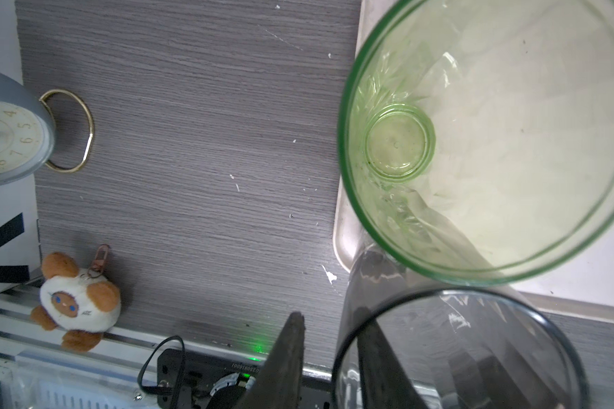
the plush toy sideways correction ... left: 233 mm
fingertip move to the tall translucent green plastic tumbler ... right: 130 mm, then up: 51 mm, then forward: 121 mm
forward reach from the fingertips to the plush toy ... 91 mm
